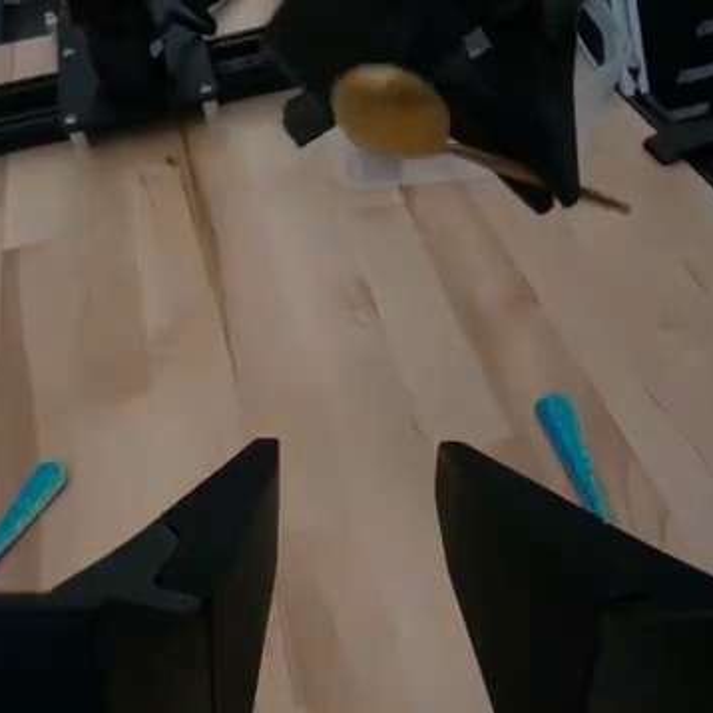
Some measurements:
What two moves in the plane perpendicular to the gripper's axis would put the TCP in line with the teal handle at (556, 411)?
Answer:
To center the teal handle at (556, 411) on the tool axis, the gripper moves 11.7 centimeters to the right and 8.2 centimeters down.
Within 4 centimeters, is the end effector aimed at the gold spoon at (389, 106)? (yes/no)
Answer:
no
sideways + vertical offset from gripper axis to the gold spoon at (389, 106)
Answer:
To center the gold spoon at (389, 106) on the tool axis, the gripper moves 1.5 centimeters to the right and 6.3 centimeters up.
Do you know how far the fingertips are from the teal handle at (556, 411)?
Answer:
The Euclidean distance from the gripper fingertips to the teal handle at (556, 411) is 25.4 centimeters.
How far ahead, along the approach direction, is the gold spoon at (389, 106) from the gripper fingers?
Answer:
The along-axis distance from the fingertips to the gold spoon at (389, 106) works out to 12.6 centimeters.
